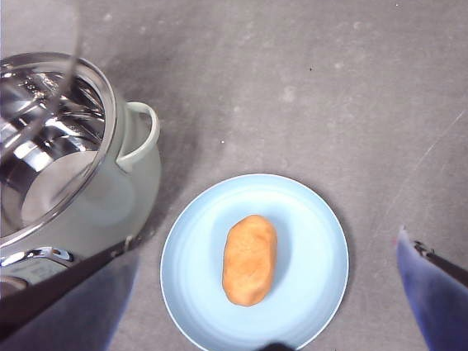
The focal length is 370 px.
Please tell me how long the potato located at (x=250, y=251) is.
approx. 8.9 cm
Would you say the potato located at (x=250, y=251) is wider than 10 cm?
no
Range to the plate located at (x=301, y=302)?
approx. 38.7 cm
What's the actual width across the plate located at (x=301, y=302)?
approx. 19.9 cm
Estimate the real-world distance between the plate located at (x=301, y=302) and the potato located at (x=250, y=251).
approx. 8.2 cm
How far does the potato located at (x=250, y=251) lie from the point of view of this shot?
approx. 36.2 cm
